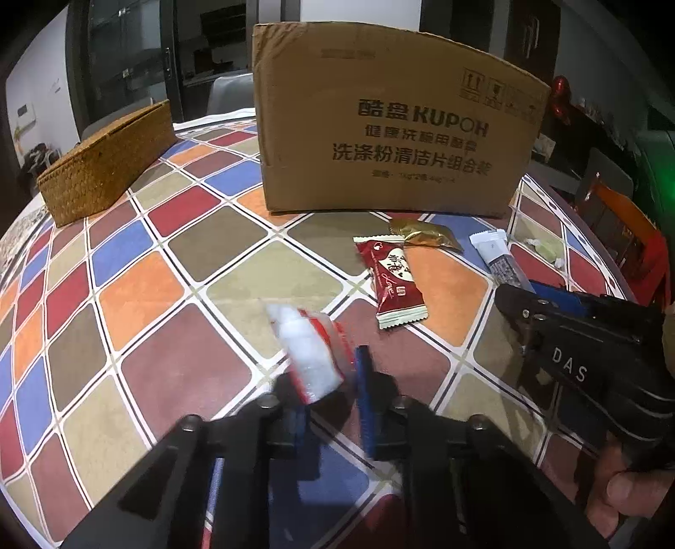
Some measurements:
> Say the depth of the spot at (395, 88). Answer in inches. No need to be exact. Return JSON.
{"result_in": 5}
> In the actual world, the spot at (511, 431) is how far from the spot at (329, 132)? Answer in inches. No need to be exact. Return JSON.
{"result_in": 8}
> Which one is closer up, the spot at (511, 431) or the spot at (329, 132)? Return JSON.
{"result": "spot at (511, 431)"}
